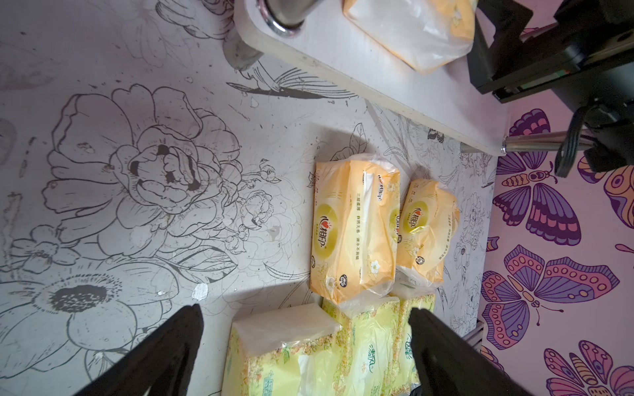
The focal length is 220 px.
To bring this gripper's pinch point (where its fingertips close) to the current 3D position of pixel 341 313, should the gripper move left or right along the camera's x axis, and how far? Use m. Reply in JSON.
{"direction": "right", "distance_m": 0.034}

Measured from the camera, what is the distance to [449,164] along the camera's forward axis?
0.41 m

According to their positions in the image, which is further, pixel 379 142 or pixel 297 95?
pixel 379 142

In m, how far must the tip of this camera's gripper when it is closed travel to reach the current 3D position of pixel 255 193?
0.12

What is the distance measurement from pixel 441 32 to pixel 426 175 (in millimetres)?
258

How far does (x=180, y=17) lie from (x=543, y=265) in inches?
31.85

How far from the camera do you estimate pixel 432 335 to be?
8.2cm

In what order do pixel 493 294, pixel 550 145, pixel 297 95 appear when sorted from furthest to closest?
1. pixel 493 294
2. pixel 550 145
3. pixel 297 95

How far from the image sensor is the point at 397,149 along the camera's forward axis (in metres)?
0.31

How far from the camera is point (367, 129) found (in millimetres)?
267

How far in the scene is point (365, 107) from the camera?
26.3 centimetres

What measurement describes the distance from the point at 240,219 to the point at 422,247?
23.9 centimetres

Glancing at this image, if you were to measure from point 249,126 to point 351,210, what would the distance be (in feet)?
0.37

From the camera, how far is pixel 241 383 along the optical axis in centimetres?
15.2

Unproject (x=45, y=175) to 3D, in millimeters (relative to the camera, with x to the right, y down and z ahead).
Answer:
(-138, -9, 117)

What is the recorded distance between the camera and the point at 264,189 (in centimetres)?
19.3

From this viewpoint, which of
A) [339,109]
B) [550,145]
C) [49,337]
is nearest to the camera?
[49,337]

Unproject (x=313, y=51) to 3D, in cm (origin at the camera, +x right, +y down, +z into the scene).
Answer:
(0.4, -8.0, 13.3)

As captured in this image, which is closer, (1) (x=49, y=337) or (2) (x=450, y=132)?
(1) (x=49, y=337)

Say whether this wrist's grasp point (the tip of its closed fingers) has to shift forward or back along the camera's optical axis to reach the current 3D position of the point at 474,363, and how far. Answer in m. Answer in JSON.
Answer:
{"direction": "back", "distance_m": 0.030}

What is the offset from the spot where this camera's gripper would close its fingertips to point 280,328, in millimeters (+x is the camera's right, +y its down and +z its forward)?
(-22, 52, 85)

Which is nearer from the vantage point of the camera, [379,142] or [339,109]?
[339,109]

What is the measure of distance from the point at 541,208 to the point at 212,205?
29.78 inches

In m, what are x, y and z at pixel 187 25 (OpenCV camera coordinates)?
(-0.081, -0.107, 0.150)

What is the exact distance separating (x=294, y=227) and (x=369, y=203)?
0.08m

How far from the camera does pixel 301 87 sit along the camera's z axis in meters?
0.21

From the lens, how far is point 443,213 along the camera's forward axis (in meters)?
0.31
